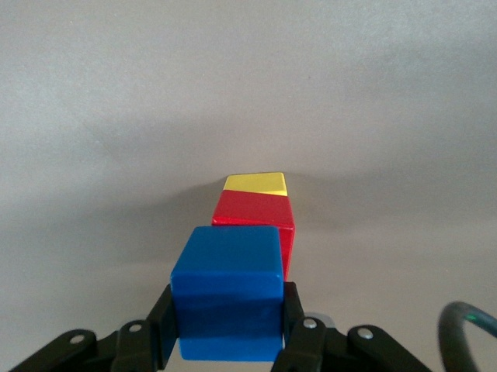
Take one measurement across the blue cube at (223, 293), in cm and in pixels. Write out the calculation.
Actual span: about 4.9 cm
Edges: (172, 293), (283, 293)
Span in the image = 283 - 172 = 111 px
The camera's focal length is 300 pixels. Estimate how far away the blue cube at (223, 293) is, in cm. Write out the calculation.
Depth = focal length * actual span / span in the image = 300 * 4.9 / 111 = 13.2 cm
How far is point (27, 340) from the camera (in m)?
0.348
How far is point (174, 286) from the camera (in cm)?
13.2
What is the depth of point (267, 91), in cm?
24.2
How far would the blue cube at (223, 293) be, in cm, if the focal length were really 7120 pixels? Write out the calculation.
Depth = focal length * actual span / span in the image = 7120 * 4.9 / 111 = 314.3 cm
